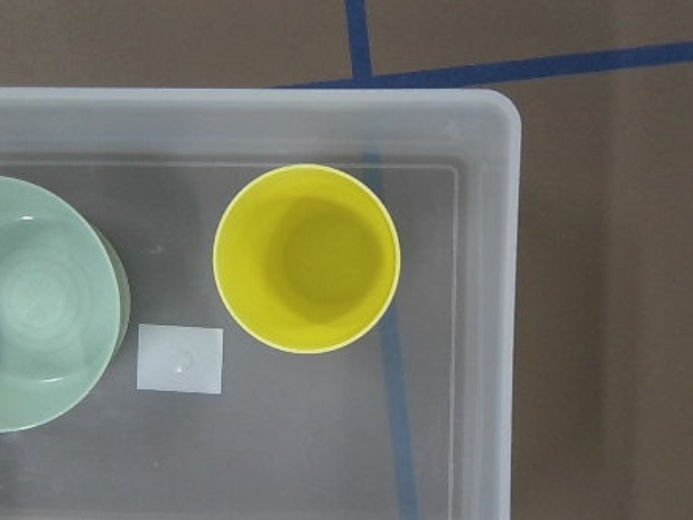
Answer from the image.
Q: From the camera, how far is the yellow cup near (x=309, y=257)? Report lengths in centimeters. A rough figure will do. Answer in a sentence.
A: Seen from the camera, the yellow cup near (x=309, y=257) lies at a depth of 38 cm.
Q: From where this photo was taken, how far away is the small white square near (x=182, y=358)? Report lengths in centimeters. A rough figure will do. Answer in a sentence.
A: From the lens, the small white square near (x=182, y=358) is about 39 cm away.
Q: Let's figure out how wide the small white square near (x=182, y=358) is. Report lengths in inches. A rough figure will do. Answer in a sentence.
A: The physical width of the small white square near (x=182, y=358) comes out to 2 in.
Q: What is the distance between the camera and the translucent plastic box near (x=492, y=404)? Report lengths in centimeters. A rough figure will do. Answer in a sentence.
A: From the viewpoint of this photo, the translucent plastic box near (x=492, y=404) is 30 cm away.
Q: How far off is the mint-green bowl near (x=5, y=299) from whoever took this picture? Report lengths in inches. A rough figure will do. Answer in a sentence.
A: The distance from the camera to the mint-green bowl near (x=5, y=299) is 15 in.
